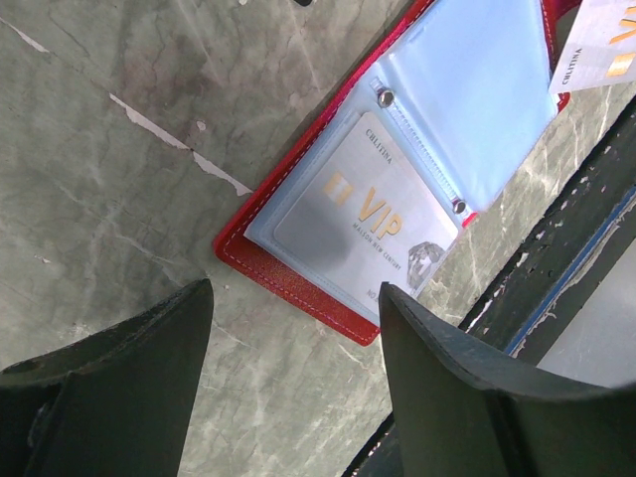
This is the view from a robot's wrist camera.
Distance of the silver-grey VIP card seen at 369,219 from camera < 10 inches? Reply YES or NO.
YES
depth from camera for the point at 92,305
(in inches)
5.2 inches from the camera.
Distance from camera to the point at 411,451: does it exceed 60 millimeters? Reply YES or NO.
YES
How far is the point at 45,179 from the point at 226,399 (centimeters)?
Roughly 11.4 centimeters in a straight line.
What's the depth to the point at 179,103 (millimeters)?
The depth is 121 millimeters.
